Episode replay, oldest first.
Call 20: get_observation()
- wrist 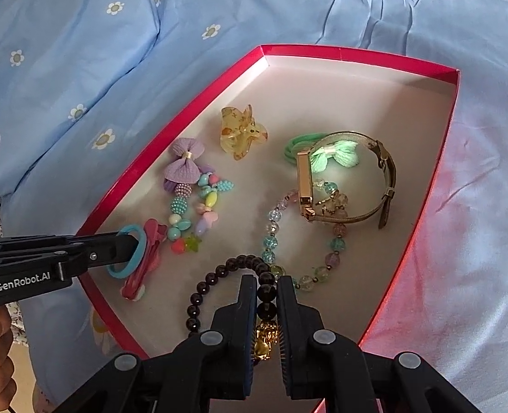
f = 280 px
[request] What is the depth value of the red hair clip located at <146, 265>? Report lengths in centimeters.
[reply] 17.4 cm
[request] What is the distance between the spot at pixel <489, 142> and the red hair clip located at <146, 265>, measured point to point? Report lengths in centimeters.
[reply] 26.6 cm
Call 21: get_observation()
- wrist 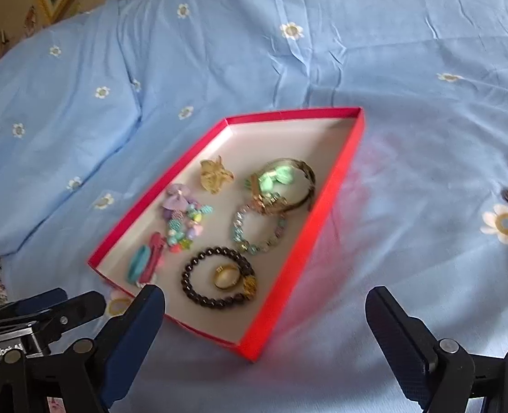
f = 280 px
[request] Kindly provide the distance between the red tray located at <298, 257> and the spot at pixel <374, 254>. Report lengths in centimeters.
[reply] 5.2 cm
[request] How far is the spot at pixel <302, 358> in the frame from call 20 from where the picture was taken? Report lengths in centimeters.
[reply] 7.1 cm
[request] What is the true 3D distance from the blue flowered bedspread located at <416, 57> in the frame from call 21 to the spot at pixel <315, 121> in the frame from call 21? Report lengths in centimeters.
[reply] 26.8 cm
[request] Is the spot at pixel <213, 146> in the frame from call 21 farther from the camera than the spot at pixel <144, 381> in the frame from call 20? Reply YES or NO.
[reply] YES
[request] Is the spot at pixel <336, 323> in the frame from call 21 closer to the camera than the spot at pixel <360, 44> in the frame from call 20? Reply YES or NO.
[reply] YES
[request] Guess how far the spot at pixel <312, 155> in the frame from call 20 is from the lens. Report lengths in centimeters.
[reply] 16.9 cm
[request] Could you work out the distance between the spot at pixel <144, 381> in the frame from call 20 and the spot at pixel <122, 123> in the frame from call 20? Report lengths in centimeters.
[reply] 43.1 cm
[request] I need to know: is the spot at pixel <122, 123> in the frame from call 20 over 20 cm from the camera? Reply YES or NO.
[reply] YES
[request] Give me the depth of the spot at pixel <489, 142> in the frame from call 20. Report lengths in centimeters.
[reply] 15.1 cm
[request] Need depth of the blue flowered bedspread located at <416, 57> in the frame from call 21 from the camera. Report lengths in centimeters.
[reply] 38.8 cm
